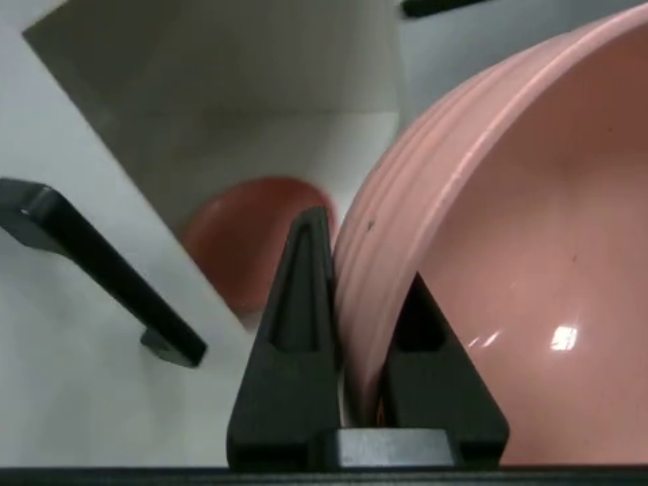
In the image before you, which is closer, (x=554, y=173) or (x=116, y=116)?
(x=554, y=173)

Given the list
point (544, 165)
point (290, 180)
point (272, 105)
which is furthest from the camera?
point (272, 105)

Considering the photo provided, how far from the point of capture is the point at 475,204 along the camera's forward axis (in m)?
0.153

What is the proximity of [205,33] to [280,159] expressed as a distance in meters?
0.180

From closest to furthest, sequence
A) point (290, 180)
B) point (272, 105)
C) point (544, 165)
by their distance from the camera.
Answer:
1. point (544, 165)
2. point (290, 180)
3. point (272, 105)

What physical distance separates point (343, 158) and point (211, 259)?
0.206 meters

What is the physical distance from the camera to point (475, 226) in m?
0.159

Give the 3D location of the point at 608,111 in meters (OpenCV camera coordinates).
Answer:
(0.090, -0.042, 0.140)

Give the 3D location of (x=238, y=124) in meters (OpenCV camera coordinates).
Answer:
(-0.124, -0.170, 0.630)

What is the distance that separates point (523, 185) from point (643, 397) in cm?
9.0

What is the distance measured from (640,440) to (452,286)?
0.280 feet

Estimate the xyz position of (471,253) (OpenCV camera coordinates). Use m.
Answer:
(0.055, 0.004, 0.163)

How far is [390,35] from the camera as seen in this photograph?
0.471m

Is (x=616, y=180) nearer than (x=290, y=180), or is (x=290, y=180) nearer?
(x=616, y=180)

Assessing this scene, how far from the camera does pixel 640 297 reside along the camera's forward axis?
0.552 feet

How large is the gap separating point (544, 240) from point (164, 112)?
2.024 feet

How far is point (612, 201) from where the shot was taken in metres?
0.164

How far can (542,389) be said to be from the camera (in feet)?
0.556

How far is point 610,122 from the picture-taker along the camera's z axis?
5.65 inches

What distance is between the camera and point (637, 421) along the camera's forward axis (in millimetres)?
159

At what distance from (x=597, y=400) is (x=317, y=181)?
382 millimetres

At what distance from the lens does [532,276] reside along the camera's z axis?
0.174 meters

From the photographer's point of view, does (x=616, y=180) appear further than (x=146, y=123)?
No
